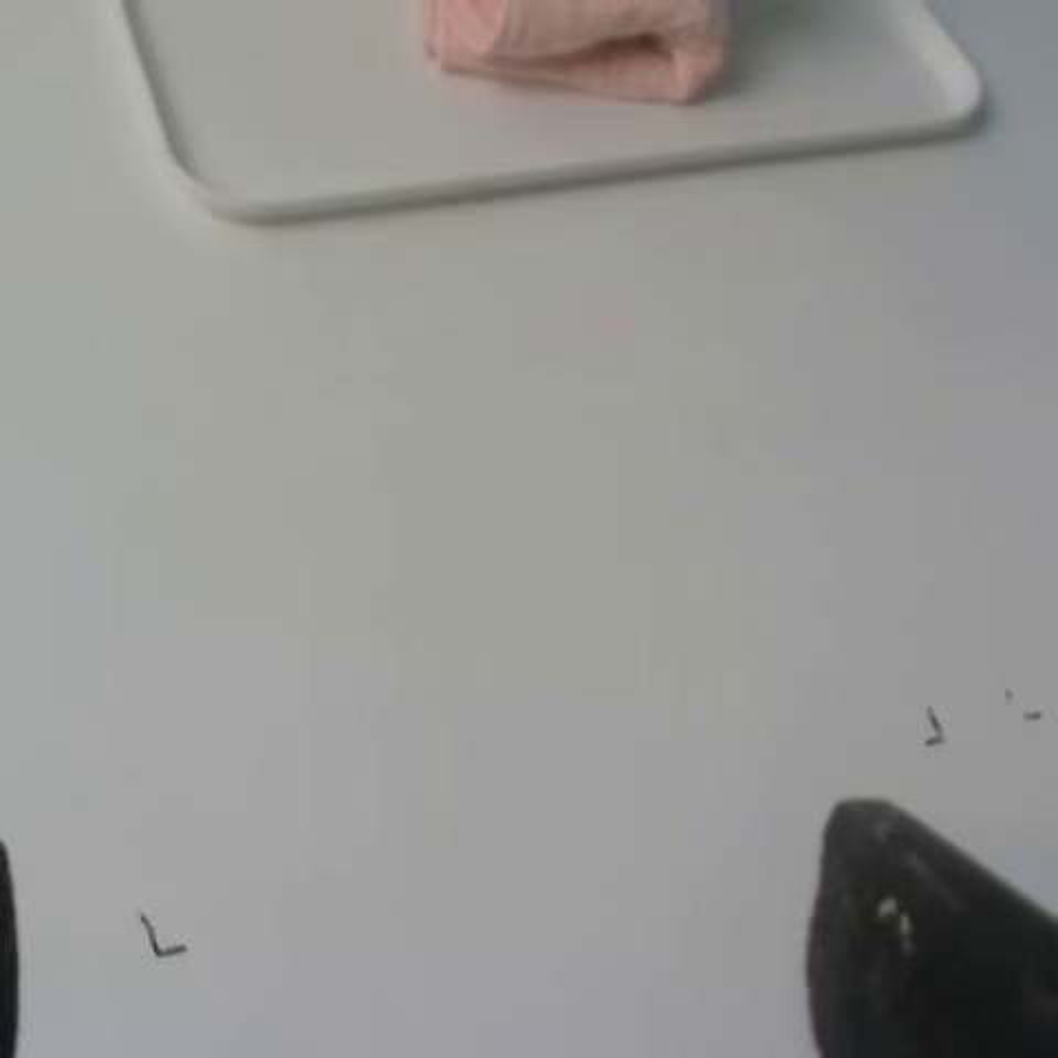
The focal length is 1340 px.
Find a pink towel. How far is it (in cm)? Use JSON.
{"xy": [576, 38], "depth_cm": 57.0}
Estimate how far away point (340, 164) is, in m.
0.557
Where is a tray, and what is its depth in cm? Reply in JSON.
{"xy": [311, 135], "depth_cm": 56.4}
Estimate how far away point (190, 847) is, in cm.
37.7
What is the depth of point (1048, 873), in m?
0.411
